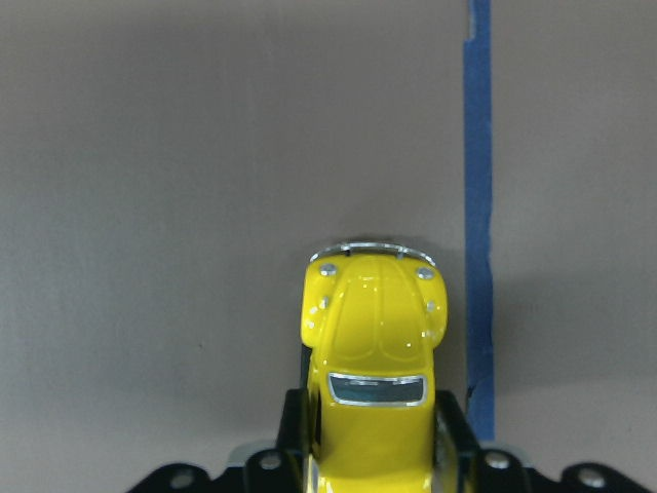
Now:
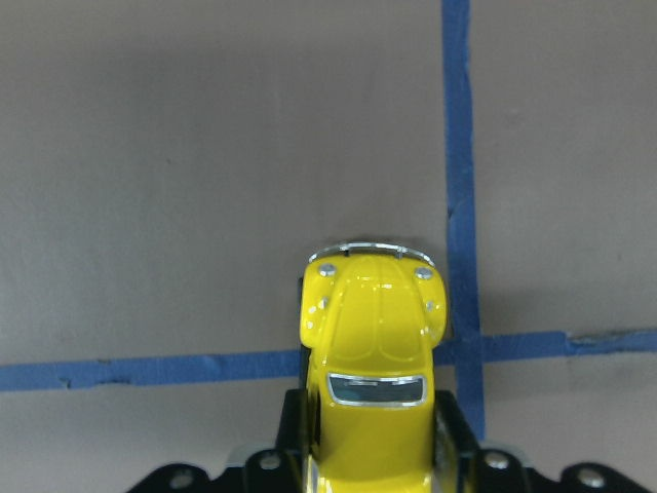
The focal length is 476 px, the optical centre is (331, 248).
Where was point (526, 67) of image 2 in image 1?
[544, 252]
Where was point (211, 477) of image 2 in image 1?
on the gripper
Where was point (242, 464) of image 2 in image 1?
on the gripper
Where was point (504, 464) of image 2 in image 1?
on the gripper
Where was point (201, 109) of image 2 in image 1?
[232, 296]
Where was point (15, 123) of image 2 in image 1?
[53, 311]
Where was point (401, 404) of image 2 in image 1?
moved
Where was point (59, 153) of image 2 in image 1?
[95, 338]
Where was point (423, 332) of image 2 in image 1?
moved
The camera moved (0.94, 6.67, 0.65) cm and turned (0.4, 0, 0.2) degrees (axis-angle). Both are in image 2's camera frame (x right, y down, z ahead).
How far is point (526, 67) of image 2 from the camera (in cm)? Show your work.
Same point in image 1: (544, 252)
Lens distortion: small
Without the rotation = (544, 252) rotated by (-0.4, 0, -0.2) degrees = (544, 255)
Disparity in y = 255 − 67 = 188 px
Pixels from centre = 255 − 248 = 7 px
Depth = (focal length × move down − pixels from centre × move ahead) / disparity = (476 × 6.67 − 7 × 0.65) / 188 = (3174.92 − 4.55) / 188 = 3170.37 / 188 = 16.9 cm
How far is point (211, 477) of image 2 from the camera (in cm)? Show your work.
Same point in image 1: it moves with the camera, so can't triangulate
Depth ≈ 17.6 cm
